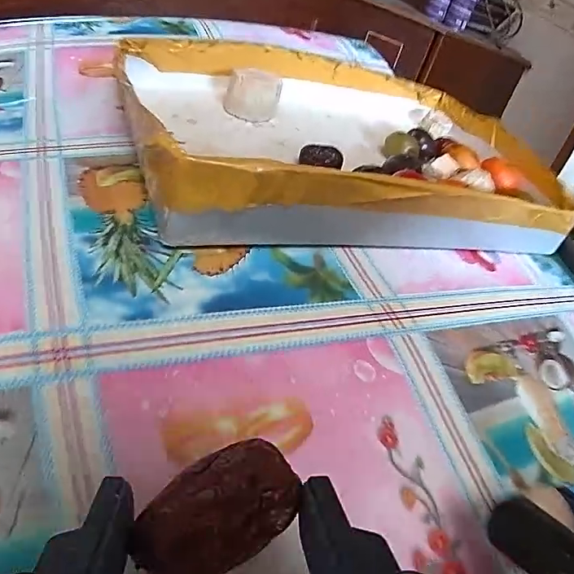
Question: I need the dark brown wrinkled fruit at 214,512 at the gold-rimmed white tray at 348,192. Do I move it left or right in the picture?
A: right B: left
Answer: A: right

Question: hey, quick one: if someone slid the dark brown wrinkled fruit at 214,512 over to the gold-rimmed white tray at 348,192, would it be getting closer to the camera or farther from it?
A: farther B: closer
Answer: A: farther

Question: Is the dark brown wrinkled fruit at 214,512 too wide to be grasped by fingers that can open only to 1.1 cm?
A: No B: Yes
Answer: B: Yes

Question: To reach the gold-rimmed white tray at 348,192 in this image, which way should the dark brown wrinkled fruit at 214,512 go vertically?
A: up B: down
Answer: A: up

